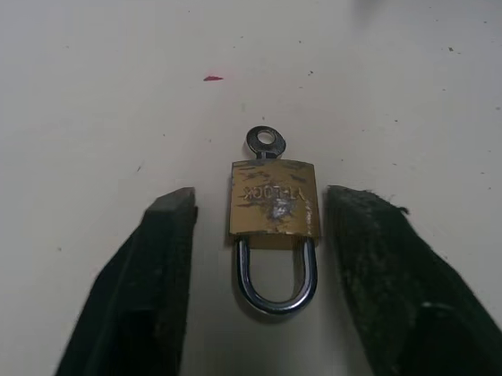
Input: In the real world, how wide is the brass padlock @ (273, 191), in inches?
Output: 0.9 inches
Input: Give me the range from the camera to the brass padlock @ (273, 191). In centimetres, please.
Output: 9.6 centimetres
